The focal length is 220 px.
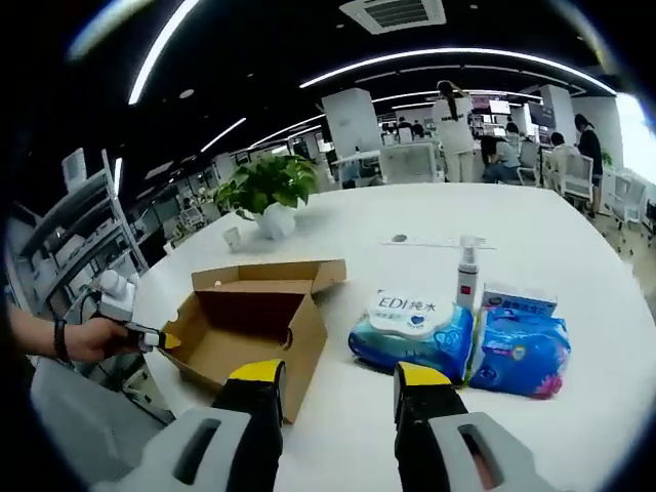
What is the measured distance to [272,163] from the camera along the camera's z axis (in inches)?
25.48

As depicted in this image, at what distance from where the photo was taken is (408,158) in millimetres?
1634

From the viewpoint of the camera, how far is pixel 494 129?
214.2 centimetres

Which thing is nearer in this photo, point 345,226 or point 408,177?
point 345,226

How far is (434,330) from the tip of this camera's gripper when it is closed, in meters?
0.123

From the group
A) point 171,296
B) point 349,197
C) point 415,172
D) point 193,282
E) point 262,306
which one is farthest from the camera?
point 415,172

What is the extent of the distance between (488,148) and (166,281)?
11.238 feet

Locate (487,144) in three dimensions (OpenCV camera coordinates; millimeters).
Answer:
(1948, -1579, 2028)

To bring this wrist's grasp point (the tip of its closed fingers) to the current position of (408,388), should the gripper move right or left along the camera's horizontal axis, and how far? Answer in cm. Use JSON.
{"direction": "right", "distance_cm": 1.9}

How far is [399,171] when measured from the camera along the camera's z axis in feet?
5.803

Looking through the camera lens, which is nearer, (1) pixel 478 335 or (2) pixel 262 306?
(1) pixel 478 335

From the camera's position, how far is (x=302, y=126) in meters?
4.913

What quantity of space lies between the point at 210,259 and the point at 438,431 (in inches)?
37.24

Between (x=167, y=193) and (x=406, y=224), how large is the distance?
20.490 feet

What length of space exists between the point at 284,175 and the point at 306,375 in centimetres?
61.2

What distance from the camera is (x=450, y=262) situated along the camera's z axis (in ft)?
1.313

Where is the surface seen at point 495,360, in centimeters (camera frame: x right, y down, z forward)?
(16.7, 10.3, 17.0)

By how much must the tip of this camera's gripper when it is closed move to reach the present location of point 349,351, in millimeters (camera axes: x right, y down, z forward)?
(3, 70, 166)

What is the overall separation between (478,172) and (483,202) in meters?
2.386

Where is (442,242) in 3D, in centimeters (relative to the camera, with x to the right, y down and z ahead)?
(24.4, -5.1, 47.1)

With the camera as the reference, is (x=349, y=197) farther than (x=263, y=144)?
No

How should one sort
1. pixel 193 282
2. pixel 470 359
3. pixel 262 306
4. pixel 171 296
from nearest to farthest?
pixel 470 359 → pixel 262 306 → pixel 193 282 → pixel 171 296

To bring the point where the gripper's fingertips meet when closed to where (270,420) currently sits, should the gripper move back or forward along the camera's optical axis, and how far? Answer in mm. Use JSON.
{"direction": "back", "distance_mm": 64}

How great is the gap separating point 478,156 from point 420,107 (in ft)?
12.467

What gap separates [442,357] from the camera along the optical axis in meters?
0.196

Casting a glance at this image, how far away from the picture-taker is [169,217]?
4312 mm

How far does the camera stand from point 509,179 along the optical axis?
6.251 feet
